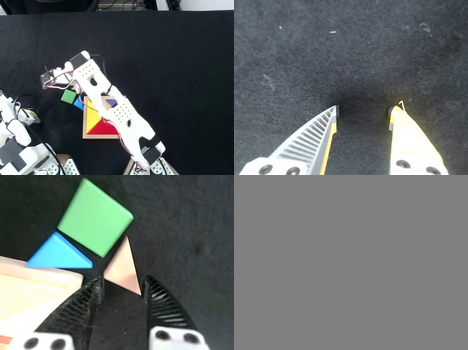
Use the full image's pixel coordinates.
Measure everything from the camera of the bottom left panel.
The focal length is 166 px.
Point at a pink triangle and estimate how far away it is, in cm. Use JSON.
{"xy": [122, 270], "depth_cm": 14.3}
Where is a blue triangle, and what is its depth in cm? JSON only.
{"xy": [58, 253], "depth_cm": 12.6}
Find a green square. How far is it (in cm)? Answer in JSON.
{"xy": [95, 217], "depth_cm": 11.5}
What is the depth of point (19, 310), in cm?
14.9
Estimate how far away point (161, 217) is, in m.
0.130
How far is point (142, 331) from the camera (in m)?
0.185
